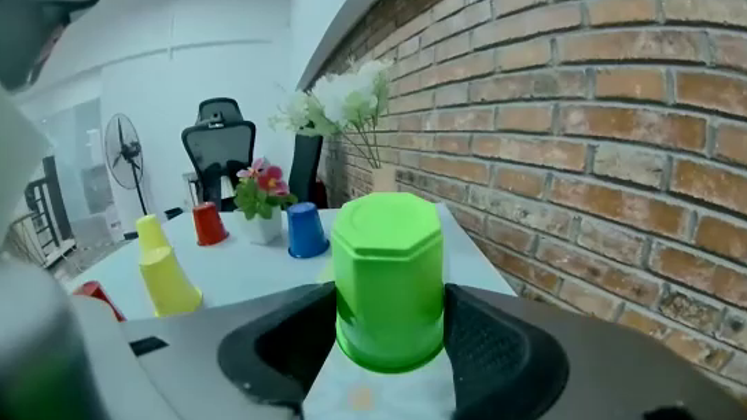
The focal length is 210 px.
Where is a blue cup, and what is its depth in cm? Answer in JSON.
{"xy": [306, 240], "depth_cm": 31.2}
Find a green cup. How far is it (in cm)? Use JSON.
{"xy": [386, 238], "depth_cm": 7.7}
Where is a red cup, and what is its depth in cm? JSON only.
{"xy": [206, 218], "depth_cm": 33.0}
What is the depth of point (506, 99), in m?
0.357
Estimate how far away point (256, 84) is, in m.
2.030
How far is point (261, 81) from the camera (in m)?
2.053
